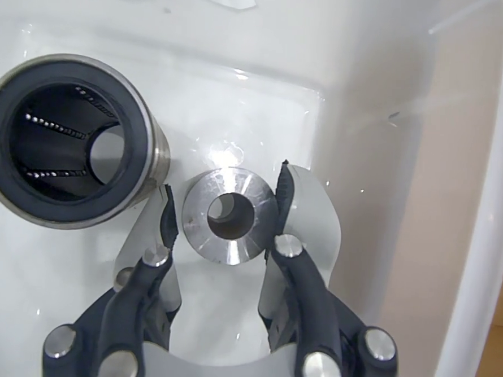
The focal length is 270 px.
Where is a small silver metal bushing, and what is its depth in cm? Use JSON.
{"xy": [255, 199], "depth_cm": 10.3}
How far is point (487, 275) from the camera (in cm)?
6.9
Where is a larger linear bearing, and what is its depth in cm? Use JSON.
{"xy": [151, 149], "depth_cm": 8.4}
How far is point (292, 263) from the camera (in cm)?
8.3
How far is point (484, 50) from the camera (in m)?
0.074
